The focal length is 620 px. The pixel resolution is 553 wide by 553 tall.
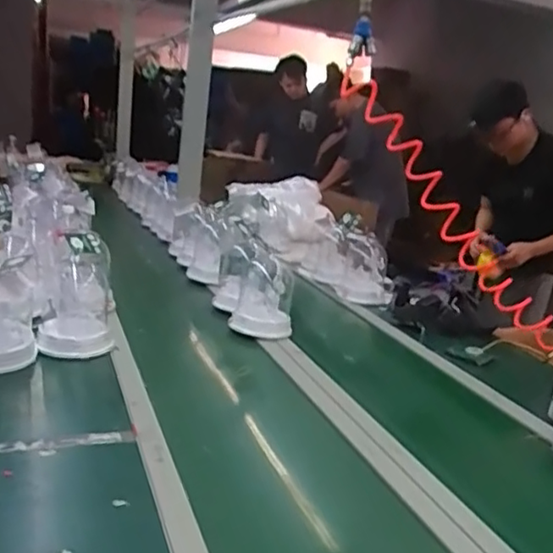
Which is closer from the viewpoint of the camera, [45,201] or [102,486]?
[102,486]

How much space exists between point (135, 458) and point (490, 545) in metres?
0.510

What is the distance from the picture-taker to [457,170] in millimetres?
2256

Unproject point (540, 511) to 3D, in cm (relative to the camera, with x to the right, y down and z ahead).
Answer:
(46.2, 41.1, 106.3)

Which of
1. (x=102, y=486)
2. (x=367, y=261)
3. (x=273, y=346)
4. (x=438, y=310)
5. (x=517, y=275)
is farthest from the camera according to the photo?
(x=517, y=275)

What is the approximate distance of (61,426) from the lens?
1127 mm

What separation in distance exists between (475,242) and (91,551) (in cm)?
176.3

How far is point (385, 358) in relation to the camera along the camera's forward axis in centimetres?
181.8

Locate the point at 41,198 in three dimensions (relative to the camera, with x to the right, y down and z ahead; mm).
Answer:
(-778, -256, 2071)

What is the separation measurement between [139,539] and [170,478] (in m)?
0.127

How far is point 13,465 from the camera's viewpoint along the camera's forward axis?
2.796ft

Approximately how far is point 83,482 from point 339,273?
133.1cm

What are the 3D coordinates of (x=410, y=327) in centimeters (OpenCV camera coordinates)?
(36.8, 14.0, 169.5)

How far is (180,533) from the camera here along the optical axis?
2.413 ft

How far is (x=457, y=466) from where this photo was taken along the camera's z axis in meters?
1.227

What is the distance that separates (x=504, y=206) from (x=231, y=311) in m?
1.181

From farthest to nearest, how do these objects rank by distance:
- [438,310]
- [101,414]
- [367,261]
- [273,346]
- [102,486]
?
[367,261] → [438,310] → [273,346] → [101,414] → [102,486]

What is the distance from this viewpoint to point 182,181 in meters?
2.573

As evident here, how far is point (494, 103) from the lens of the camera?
199.8cm

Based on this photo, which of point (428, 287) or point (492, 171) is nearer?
point (428, 287)

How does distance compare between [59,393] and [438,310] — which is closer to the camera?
[59,393]

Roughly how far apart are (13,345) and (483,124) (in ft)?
5.249

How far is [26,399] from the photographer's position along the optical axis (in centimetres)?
107.7
